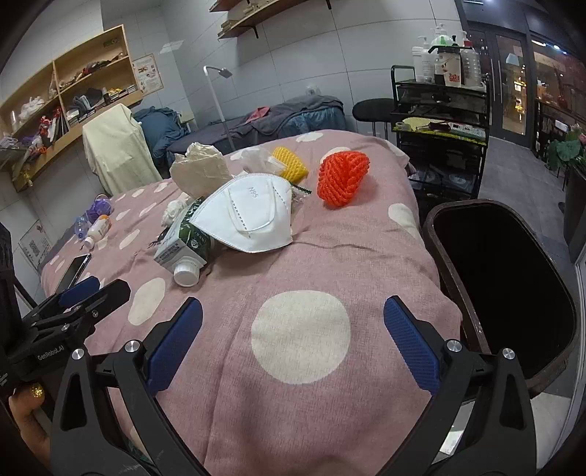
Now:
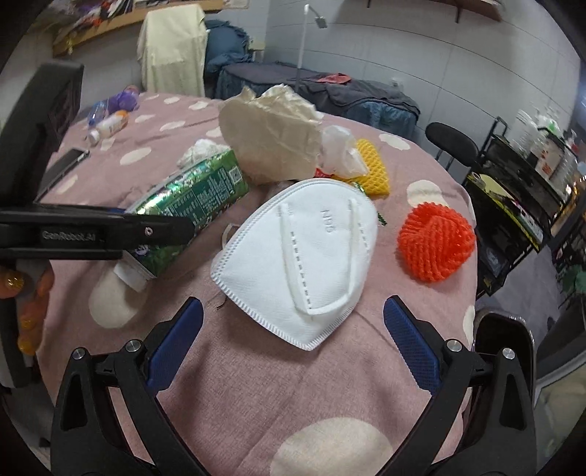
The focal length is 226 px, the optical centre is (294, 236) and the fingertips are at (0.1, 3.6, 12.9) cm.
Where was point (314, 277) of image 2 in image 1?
[248, 218]
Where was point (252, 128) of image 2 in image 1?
[189, 176]
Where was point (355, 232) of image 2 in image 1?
[272, 194]
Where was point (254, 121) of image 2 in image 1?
[187, 171]
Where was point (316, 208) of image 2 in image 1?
[245, 188]
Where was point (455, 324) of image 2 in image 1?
[381, 218]
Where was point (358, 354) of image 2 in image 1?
[297, 259]
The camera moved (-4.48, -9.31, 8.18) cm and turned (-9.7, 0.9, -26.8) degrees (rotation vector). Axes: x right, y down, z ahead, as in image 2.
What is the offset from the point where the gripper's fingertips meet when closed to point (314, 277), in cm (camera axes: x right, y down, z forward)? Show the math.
Same point in image 1: (248, 218)
Lens distortion: small
Corrected for the turn = (248, 218) rotated by (9.7, -0.9, 26.8) degrees = (265, 159)
Shift in y = 159 - 277 = -118 px
Pixels from centre = 159 - 236 = -77 px
Depth = (focal length × move down - pixels from centre × move ahead) / shift = (226 × (-9.31) - (-77) × 8.18) / (-118) = (-2104.06 - (-629.86)) / (-118) = -1474.2 / (-118) = 12.5 cm
Right of the camera = (x - centre x) × depth / focal length = (314 - 294) × 12.5 / 226 = 1.1 cm
Down from the camera = (y - centre y) × depth / focal length = (277 - 236) × 12.5 / 226 = 2.3 cm
Offset = (right, down, depth) - fingertips = (1.1, 2.3, 12.5) - (0.1, 3.6, 12.9) = (1.0, -1.3, -0.4) cm
Between the fingers? maybe
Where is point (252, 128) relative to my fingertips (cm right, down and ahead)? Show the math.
Same point in image 1: (189, 176)
Lens distortion: too large to triangulate
Depth by eye ≈ 17.8 cm
Right of the camera ≈ -3.6 cm
Down from the camera ≈ -9.4 cm
Offset = (right, down, depth) - fingertips = (-3.6, -9.4, 17.8) - (0.1, 3.6, 12.9) = (-3.7, -13.0, 4.9) cm
Between the fingers? no
